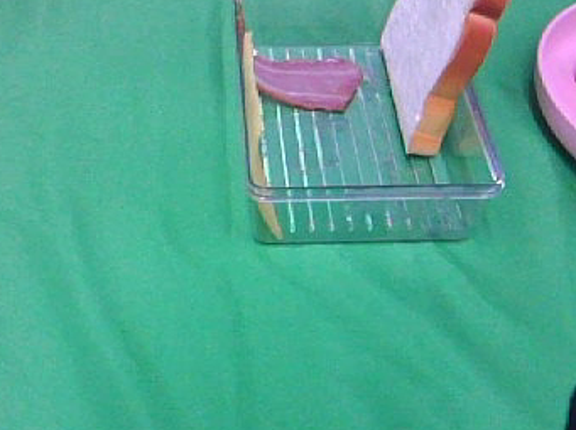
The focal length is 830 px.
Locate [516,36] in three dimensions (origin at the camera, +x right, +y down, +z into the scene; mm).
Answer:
(158, -125, 601)

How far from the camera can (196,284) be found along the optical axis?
1.427 ft

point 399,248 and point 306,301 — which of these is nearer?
point 306,301

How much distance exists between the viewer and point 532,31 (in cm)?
60.7

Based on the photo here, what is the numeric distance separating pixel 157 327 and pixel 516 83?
300 millimetres

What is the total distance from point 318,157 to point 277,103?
0.052m

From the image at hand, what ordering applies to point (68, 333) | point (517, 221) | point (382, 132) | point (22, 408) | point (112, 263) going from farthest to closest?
1. point (382, 132)
2. point (517, 221)
3. point (112, 263)
4. point (68, 333)
5. point (22, 408)

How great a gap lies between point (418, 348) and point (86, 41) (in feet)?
1.006

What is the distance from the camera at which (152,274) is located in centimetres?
43.7

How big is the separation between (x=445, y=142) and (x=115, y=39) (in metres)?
0.231

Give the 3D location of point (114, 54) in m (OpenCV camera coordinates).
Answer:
(-0.117, -0.108, 0.554)

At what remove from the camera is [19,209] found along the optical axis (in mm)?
458

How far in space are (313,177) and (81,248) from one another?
142 mm

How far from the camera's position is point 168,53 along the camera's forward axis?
1.836 ft

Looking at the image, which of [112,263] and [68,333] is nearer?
[68,333]

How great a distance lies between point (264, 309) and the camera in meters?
0.429

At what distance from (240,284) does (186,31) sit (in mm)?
220

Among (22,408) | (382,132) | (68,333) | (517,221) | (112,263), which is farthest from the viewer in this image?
(382,132)

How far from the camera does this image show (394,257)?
459 millimetres

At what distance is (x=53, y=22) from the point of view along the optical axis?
570 mm

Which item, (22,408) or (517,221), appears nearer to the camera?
(22,408)

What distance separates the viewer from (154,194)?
1.557ft

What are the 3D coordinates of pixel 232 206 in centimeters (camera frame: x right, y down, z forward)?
(-3.2, -0.5, 47.4)
